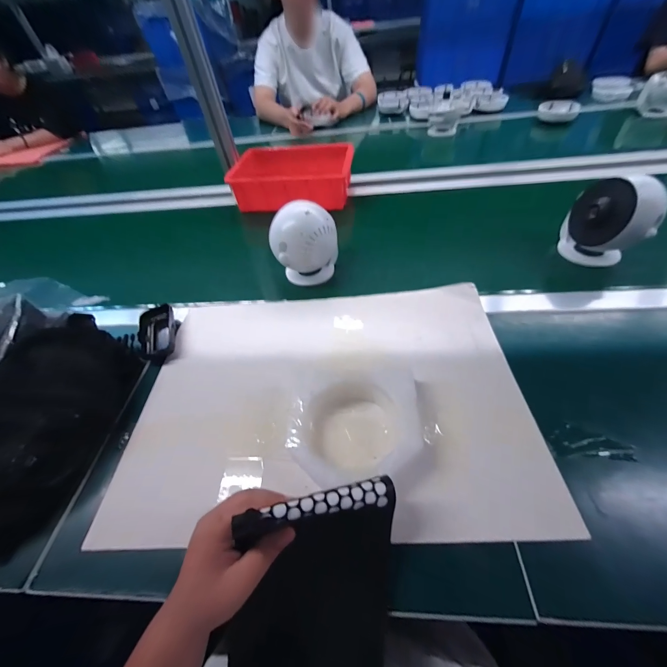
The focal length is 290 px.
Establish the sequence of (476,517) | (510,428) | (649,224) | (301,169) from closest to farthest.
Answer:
(476,517), (510,428), (649,224), (301,169)

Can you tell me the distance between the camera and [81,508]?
32.8 cm

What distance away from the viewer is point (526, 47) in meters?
1.666

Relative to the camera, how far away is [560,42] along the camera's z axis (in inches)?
64.77

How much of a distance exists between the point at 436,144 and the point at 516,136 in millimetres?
1306

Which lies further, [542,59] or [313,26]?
[542,59]

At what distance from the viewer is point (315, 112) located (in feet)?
3.565

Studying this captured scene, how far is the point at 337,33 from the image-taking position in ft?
3.840

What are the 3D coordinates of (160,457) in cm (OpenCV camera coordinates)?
(-22.3, 16.0, 37.6)

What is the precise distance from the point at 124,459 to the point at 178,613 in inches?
7.54

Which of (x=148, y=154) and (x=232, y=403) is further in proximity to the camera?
(x=148, y=154)

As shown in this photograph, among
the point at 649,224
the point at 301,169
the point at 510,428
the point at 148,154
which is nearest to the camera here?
the point at 510,428

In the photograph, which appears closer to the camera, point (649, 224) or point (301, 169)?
point (649, 224)

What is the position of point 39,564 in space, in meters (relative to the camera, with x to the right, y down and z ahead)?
(-0.290, 0.228, 0.288)

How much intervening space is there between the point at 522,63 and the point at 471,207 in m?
1.789

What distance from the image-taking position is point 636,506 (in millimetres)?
285

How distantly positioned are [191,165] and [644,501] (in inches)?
86.99

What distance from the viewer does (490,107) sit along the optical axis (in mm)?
1034

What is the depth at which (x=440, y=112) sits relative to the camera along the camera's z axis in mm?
924

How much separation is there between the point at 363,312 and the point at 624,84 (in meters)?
1.407

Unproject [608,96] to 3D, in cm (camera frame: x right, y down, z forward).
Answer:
(93.4, -80.6, 99.0)

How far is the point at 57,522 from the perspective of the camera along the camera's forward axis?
0.312 m

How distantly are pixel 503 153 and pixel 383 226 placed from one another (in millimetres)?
1822
